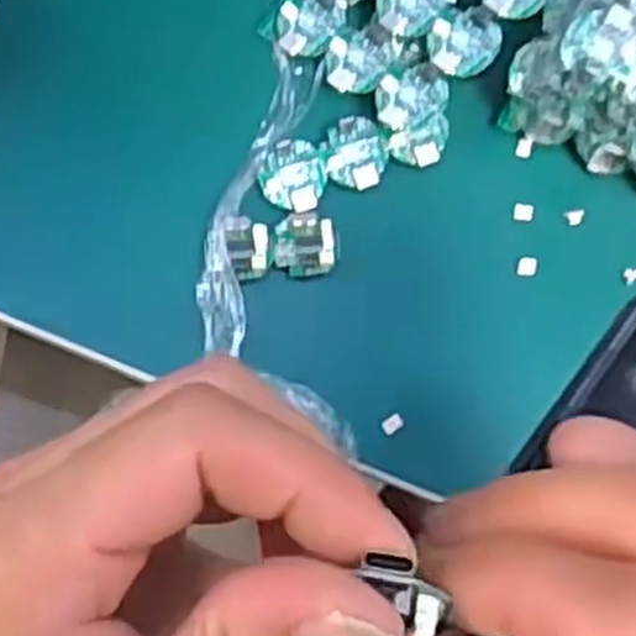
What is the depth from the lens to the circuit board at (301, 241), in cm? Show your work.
Edges: (305, 212), (305, 278)
Actual size across the view ≈ 2.3 cm
Apparent size = 278 - 212 = 66 px
Focal length ≈ 950 px
Distance = focal length × actual size / apparent size = 950 × 2.3 / 66 = 33.1 cm
